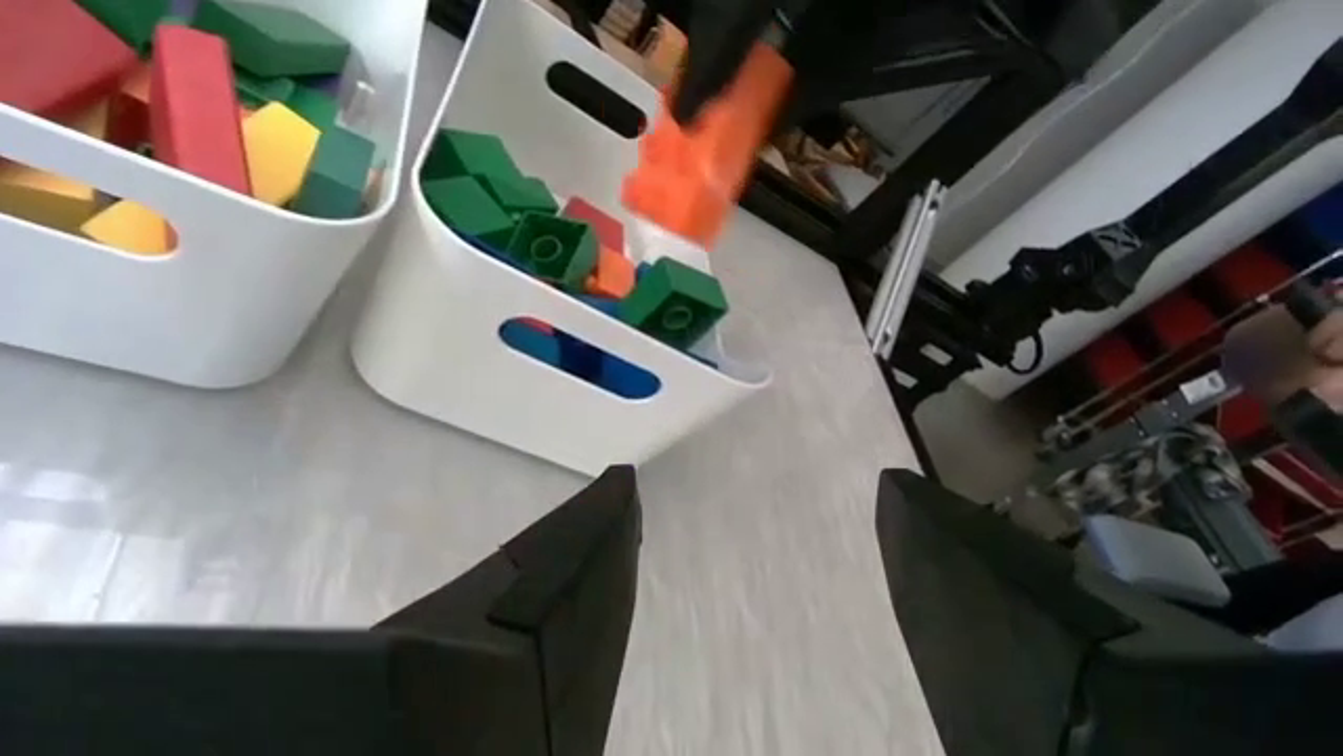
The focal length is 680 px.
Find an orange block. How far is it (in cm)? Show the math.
Pixel: (704, 148)
Edges: (659, 111), (756, 156)
Apparent size = √((756 - 659)² + (156 - 111)²) = 107 px
Real size ≈ 3.4 cm
Depth = focal length × real size / apparent size = 680 × 3.4 / 107 = 21.6 cm
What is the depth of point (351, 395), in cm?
23.0
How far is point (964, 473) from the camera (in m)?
2.442
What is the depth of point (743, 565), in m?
0.303
